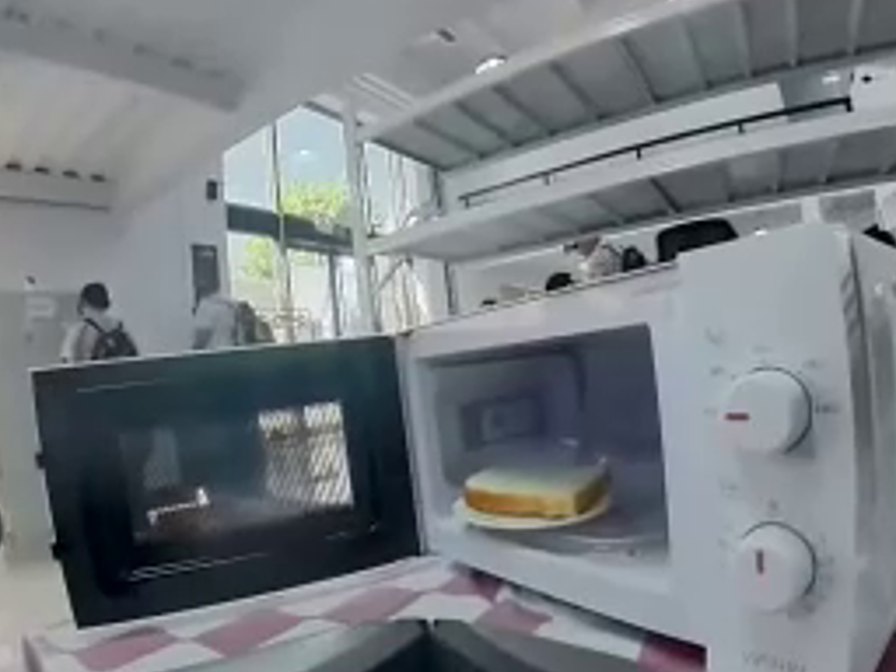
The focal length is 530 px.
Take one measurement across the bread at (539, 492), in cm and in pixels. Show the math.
Actual span ~ 13.6 cm
Edge pixels: (463, 495), (607, 490)
Apparent span = sqrt((607 - 463)**2 + (495 - 490)**2) = 144 px
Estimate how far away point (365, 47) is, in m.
2.452
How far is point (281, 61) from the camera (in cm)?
270.0
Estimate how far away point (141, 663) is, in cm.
36.2
